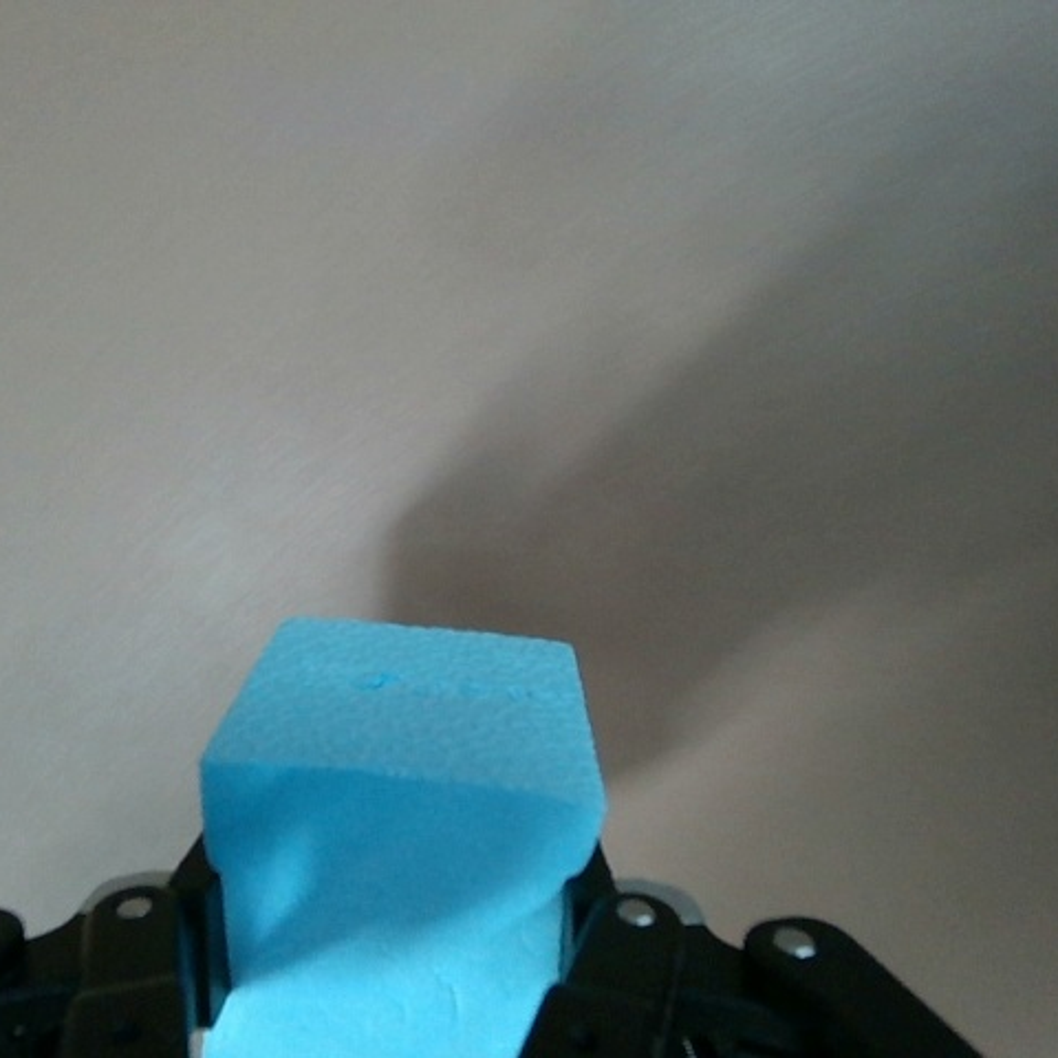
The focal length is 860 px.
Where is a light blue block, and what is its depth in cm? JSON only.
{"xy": [404, 787], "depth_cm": 11.5}
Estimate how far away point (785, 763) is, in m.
0.210
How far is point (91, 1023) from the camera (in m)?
0.085
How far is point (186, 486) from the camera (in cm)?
20.8
